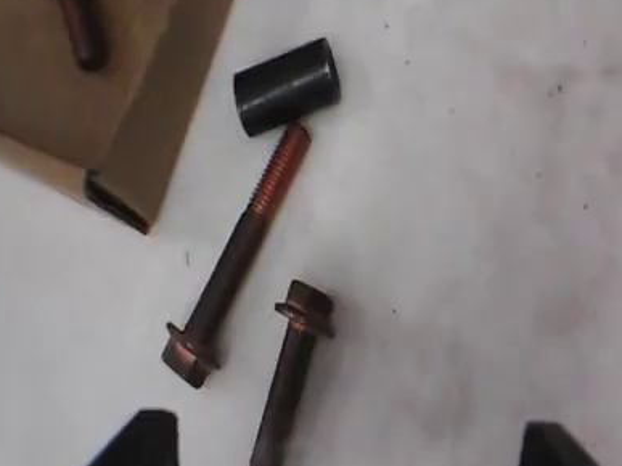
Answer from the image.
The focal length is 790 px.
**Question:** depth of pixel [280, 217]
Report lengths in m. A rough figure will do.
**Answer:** 0.24

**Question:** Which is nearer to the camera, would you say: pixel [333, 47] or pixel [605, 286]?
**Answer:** pixel [605, 286]

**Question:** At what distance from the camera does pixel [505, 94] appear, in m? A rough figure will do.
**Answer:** 0.23

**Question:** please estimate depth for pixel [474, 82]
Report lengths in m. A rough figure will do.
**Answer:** 0.23

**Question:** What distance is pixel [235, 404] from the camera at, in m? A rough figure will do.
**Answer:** 0.23

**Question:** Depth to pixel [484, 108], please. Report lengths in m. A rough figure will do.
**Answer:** 0.23

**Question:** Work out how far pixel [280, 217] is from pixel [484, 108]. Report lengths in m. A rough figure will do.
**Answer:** 0.07

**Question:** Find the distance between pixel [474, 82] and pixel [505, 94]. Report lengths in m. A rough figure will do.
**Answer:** 0.01

